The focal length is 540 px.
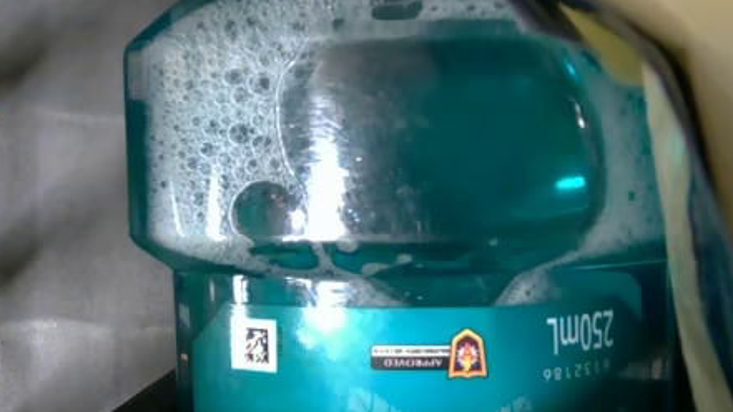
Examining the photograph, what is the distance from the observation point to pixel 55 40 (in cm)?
12.4

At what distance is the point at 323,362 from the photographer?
2.71 inches

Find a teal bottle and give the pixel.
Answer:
(384,223)

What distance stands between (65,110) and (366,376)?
96 mm

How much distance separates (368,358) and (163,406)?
3.2cm

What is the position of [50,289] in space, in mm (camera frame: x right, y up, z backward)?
(-69, -18, -126)

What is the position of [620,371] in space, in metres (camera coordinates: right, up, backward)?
(0.033, -0.022, -0.068)

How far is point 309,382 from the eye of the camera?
6.9cm

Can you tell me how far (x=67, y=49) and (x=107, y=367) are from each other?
0.231 feet

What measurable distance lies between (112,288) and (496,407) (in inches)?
3.62

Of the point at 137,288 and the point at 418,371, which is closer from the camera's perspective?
the point at 418,371

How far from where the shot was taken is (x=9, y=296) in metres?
0.13

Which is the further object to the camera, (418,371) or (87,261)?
(87,261)

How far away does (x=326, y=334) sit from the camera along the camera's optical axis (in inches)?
2.71

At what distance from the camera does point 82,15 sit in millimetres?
123

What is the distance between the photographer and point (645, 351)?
70 millimetres

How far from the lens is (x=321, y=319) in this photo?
0.07 m

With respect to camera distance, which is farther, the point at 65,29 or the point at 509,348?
the point at 65,29
